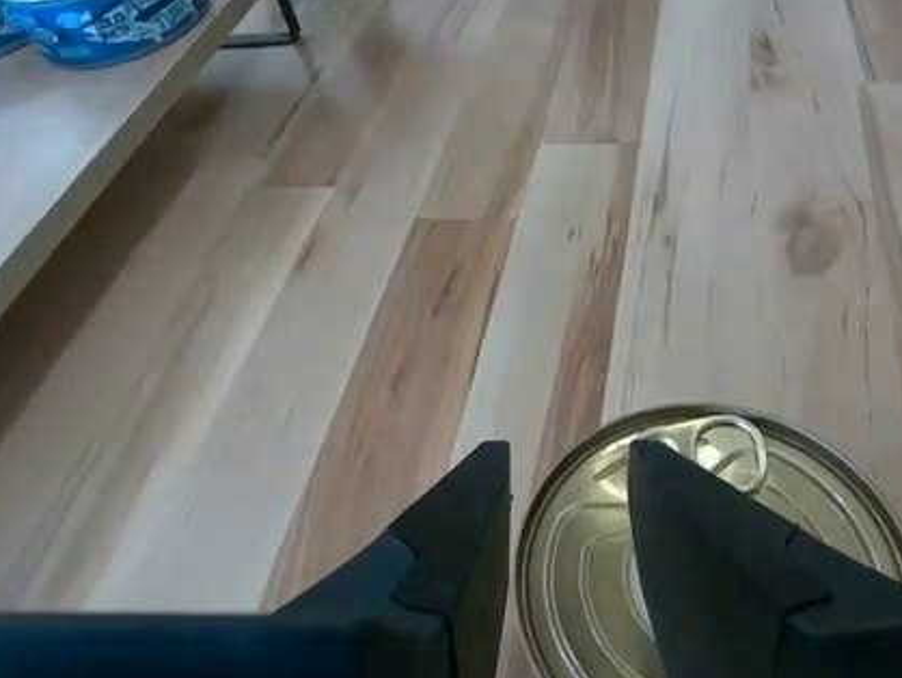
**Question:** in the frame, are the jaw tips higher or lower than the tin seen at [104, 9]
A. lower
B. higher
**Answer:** A. lower

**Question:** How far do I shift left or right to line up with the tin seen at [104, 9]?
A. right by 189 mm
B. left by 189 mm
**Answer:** B. left by 189 mm

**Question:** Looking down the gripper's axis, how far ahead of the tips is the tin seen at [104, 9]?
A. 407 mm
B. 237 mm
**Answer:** B. 237 mm

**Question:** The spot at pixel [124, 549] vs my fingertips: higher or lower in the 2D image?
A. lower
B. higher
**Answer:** A. lower

